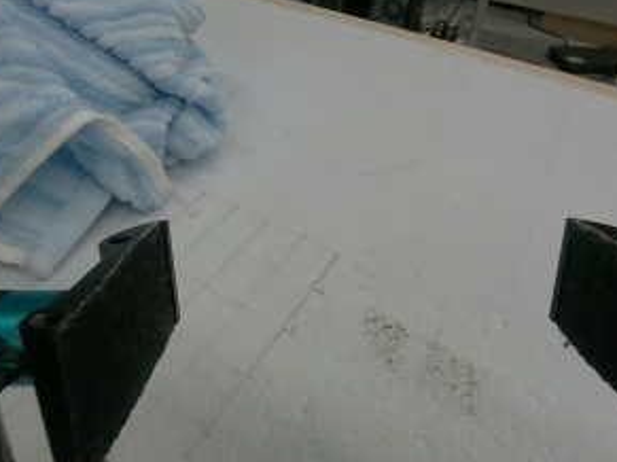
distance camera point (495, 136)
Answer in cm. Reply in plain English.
Roughly 29.4 centimeters from the viewpoint.

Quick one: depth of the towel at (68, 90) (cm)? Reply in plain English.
I'd say 19.7 centimeters.

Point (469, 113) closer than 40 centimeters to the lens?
Yep.

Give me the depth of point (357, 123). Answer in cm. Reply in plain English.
It's 29.6 centimeters away.

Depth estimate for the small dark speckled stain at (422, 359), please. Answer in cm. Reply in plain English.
17.5 centimeters.

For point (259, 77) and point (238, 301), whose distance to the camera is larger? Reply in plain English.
It would be point (259, 77).

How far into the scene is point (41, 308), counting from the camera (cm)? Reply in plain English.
Its depth is about 7.0 centimeters.

